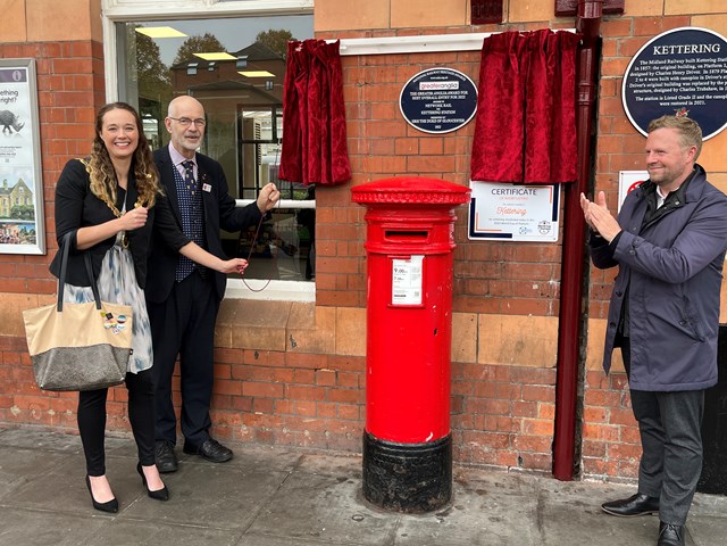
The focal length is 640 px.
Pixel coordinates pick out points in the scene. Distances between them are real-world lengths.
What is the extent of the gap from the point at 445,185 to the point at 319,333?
4.95 ft

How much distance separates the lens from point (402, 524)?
3404mm

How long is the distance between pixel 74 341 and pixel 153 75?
236 cm

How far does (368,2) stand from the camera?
12.6 feet

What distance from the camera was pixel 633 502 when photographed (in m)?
3.46

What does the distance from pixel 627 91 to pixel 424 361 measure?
1.89m

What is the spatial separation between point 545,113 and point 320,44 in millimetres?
1380

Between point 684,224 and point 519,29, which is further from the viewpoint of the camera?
point 519,29

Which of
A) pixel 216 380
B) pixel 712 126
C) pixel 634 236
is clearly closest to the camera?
pixel 634 236

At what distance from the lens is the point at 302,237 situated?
4484mm

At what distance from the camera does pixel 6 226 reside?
4.54m

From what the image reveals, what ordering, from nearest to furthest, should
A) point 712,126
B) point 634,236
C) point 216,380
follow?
point 634,236, point 712,126, point 216,380

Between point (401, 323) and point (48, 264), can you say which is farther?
point (48, 264)

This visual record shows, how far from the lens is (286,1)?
420cm

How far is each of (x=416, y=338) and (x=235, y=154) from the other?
213 cm

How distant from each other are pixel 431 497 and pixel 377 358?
2.72 feet

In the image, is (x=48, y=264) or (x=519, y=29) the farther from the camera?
(x=48, y=264)

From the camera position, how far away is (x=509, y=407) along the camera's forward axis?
398cm

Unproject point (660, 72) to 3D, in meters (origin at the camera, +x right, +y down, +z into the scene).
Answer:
(1.65, -1.11, 3.56)

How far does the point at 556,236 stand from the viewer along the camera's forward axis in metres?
3.80

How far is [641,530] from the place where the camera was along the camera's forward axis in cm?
335

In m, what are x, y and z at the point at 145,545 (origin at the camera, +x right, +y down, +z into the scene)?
(-1.08, 1.35, 3.20)

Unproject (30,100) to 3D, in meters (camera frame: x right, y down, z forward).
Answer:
(-2.27, -1.17, 4.38)
